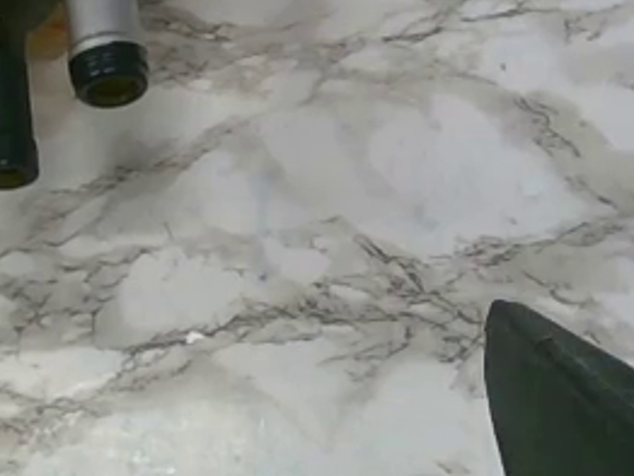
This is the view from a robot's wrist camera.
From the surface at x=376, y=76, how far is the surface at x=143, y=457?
Somewhere around 22.2 centimeters.
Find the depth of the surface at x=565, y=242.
Roughly 44.7 centimeters from the viewpoint.
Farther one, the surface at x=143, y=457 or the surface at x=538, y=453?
Looks like the surface at x=143, y=457.
